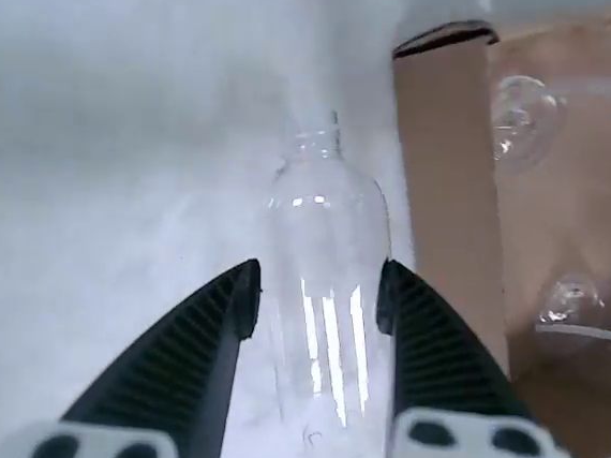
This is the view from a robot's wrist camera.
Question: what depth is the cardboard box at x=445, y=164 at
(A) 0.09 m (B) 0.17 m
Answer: B

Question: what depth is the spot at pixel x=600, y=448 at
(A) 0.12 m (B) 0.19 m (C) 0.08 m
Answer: B

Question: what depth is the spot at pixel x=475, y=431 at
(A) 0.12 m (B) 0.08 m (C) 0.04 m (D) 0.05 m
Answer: B

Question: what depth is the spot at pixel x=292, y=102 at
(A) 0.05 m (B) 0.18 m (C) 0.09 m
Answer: B

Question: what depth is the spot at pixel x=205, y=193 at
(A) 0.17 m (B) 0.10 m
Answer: A

